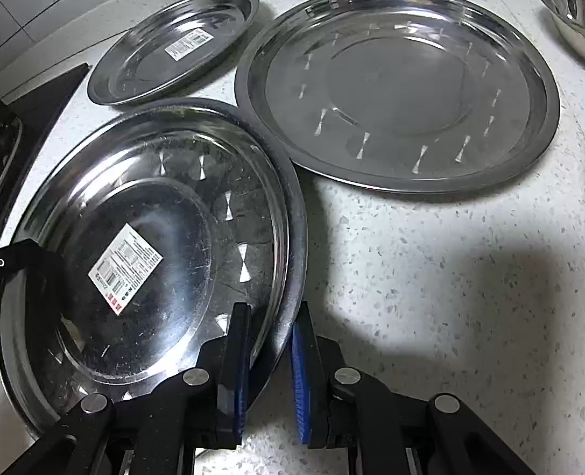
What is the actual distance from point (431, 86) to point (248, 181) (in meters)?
0.117

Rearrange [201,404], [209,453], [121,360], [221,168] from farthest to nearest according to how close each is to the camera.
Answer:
1. [221,168]
2. [121,360]
3. [209,453]
4. [201,404]

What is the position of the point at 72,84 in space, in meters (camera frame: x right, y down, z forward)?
(-0.239, -0.170, 0.276)

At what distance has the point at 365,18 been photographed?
198 mm

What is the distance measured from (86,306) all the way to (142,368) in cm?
5.4

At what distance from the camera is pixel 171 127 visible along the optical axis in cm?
17.5

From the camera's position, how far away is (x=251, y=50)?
18.7cm

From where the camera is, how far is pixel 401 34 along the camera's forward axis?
18.6 cm

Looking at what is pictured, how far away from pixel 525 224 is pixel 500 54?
12.3 cm

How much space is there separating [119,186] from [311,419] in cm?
17.5

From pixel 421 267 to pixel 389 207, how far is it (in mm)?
30

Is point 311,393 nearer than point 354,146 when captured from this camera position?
Yes

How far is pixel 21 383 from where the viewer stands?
0.413 ft

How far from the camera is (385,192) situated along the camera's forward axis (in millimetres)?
142

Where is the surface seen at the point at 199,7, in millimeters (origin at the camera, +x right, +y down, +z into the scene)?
(-87, -227, 258)

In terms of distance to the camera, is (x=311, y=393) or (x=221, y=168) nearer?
(x=311, y=393)

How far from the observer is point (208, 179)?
0.163 m

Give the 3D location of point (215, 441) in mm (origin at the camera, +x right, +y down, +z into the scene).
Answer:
(-17, 49, 66)

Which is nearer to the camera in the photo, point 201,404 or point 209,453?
point 201,404

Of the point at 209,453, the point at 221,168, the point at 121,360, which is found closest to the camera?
the point at 209,453

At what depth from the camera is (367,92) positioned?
0.556 feet

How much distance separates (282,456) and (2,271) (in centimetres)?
16.8

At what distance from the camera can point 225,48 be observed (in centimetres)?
20.2
